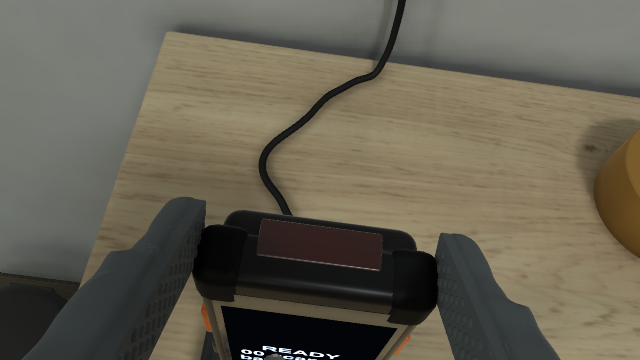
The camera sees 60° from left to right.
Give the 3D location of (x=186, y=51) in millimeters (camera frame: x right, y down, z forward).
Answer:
(-117, -113, 488)

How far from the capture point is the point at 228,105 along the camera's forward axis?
462mm

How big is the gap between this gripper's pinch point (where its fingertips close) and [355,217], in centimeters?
25.3

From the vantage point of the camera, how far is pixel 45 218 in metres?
0.910

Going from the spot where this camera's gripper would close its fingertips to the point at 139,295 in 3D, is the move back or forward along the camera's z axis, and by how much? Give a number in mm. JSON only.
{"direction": "back", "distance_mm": 55}

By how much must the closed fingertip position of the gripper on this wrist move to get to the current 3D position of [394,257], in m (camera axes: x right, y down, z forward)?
(0.021, 0.004, -0.007)

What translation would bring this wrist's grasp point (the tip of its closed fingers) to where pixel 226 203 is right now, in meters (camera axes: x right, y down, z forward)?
(-0.070, -0.001, 0.247)

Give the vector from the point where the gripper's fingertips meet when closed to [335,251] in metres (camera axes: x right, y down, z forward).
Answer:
(0.004, 0.002, -0.009)

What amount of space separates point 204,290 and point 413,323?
0.204ft

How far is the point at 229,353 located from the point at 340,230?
0.300 ft

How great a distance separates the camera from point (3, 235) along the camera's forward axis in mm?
991

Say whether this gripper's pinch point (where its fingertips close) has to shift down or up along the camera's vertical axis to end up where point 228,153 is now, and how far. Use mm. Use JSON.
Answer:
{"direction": "up", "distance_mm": 39}

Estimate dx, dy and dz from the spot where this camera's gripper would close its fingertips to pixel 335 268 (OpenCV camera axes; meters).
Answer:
(0.004, 0.007, -0.011)

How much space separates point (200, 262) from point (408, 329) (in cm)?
6.8

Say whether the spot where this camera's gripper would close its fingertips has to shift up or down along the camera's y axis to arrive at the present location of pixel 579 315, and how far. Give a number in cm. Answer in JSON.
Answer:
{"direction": "down", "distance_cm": 7.8}

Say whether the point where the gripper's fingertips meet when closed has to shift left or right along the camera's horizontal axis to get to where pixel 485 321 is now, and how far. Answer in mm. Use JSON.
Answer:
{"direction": "right", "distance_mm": 36}

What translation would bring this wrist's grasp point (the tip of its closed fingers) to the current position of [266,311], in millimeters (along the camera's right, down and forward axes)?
(-16, 22, 3)

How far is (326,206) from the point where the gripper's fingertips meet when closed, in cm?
25.4

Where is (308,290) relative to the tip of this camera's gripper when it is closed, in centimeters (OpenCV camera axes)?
(-0.3, 1.2, -1.3)

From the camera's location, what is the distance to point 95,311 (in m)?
0.104
